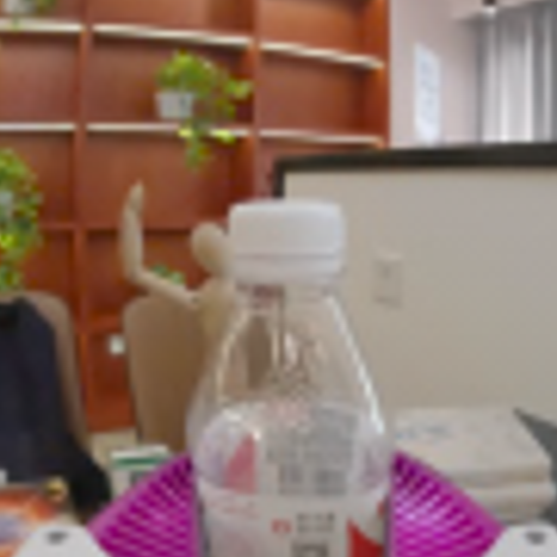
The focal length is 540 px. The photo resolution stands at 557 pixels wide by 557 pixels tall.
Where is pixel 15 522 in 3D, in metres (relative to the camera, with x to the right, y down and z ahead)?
(-0.244, 0.233, 0.424)

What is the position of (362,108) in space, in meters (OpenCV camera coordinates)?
(0.460, -0.932, 2.855)

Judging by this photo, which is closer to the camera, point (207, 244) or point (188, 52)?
point (207, 244)

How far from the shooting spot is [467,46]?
284.3 centimetres

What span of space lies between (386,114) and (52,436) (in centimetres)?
232.9

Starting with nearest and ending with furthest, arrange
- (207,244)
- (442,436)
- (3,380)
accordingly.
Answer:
1. (207,244)
2. (442,436)
3. (3,380)

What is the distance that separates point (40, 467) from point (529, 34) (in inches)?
114.42

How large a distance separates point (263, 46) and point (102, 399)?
1.814 m

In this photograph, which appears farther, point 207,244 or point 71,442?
point 71,442

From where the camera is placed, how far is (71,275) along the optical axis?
2.274m

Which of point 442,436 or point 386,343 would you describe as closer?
point 442,436

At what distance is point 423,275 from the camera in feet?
3.238

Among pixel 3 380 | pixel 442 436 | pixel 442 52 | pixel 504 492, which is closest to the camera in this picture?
pixel 504 492

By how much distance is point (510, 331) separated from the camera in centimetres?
81.1

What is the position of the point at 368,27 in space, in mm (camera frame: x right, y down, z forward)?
(494, -1372, 2730)

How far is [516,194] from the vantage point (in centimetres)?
78.0

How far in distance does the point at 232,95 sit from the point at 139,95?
43.8 cm

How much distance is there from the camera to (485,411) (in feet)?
2.058

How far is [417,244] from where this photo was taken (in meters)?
0.996

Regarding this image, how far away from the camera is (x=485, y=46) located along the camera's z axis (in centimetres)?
277.1

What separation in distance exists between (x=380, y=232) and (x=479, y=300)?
29.0 cm

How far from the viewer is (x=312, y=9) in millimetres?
2649

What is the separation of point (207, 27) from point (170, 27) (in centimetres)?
29.6
